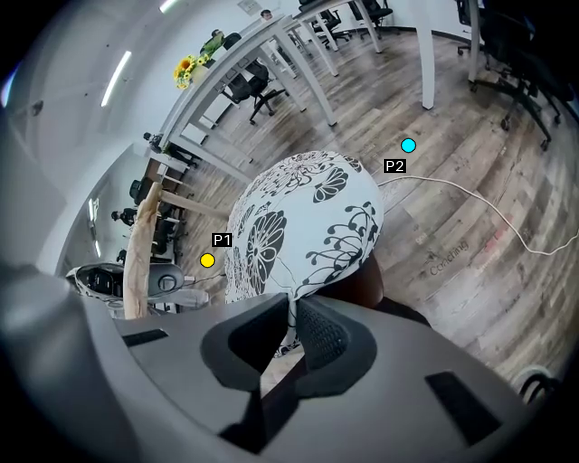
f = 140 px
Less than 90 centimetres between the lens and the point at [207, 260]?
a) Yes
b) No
b

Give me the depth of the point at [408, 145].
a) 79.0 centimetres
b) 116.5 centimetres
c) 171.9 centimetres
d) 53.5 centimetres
d

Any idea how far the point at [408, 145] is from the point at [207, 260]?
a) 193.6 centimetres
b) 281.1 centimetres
a

